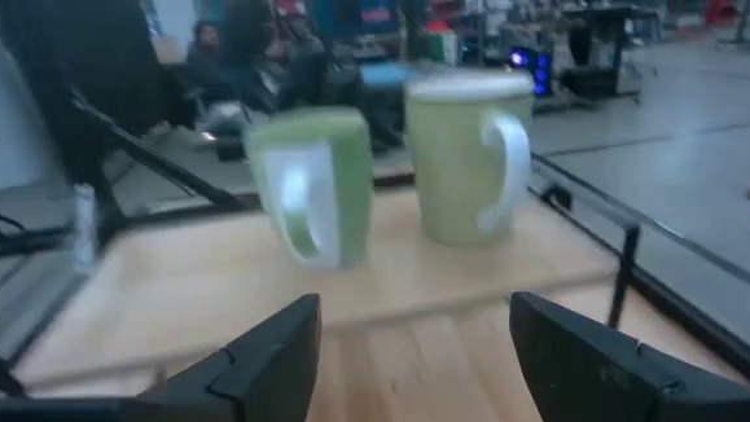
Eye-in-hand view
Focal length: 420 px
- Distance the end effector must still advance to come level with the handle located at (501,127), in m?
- approx. 0.182m
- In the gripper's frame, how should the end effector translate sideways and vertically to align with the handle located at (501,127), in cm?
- right 7.0cm and up 2.6cm
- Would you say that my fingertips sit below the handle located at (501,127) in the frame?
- yes
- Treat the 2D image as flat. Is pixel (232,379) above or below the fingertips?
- below
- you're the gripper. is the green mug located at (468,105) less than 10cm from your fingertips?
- no
